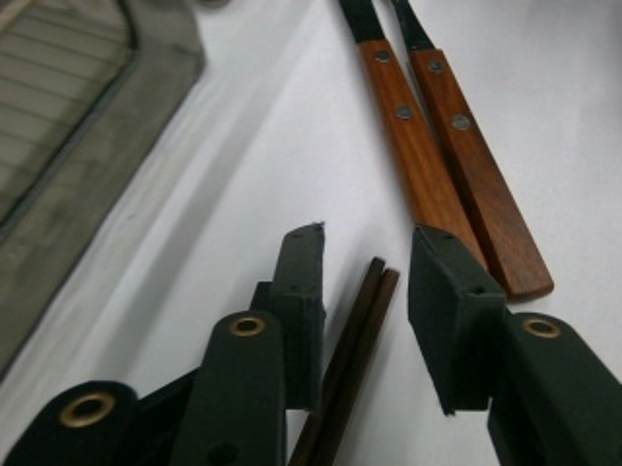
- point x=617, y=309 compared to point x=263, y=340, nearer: Point x=263, y=340.
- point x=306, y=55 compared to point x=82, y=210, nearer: Point x=82, y=210.
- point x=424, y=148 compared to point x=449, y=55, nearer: Point x=424, y=148.
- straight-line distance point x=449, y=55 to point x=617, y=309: 11.0 centimetres.
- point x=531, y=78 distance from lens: 16.1 centimetres.
